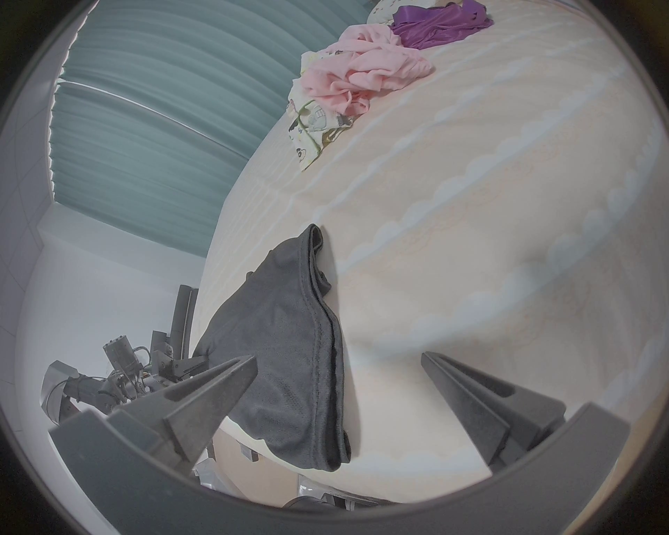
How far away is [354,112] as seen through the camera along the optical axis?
21.1 centimetres

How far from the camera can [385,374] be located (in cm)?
10.0

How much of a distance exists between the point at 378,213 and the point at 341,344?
0.106 m

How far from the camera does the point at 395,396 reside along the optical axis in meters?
0.090

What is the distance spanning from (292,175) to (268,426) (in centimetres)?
37.2

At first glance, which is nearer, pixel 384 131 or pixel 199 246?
pixel 384 131

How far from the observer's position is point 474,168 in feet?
0.304

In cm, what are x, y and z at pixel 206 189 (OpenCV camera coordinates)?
(-129.6, -80.3, 151.9)

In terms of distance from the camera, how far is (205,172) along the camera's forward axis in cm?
136.4

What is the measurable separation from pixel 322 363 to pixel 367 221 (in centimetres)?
11.7

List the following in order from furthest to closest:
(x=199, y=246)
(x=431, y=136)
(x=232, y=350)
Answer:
(x=199, y=246) > (x=232, y=350) > (x=431, y=136)

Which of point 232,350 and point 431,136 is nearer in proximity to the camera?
point 431,136

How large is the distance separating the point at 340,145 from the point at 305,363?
0.266 metres

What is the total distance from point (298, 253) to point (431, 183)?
0.133 metres

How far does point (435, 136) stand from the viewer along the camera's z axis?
0.395 feet

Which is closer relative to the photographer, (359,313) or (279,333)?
(359,313)

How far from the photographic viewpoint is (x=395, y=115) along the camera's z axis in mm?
163

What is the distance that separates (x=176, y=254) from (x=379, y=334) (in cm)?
282.6

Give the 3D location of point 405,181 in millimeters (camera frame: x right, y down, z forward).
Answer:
(58, -70, 132)

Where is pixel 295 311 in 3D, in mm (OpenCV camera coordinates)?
(-34, 39, 161)

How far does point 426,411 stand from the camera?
0.076 metres

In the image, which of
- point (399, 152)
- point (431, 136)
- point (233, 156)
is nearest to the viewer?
point (431, 136)

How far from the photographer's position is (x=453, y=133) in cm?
10.8
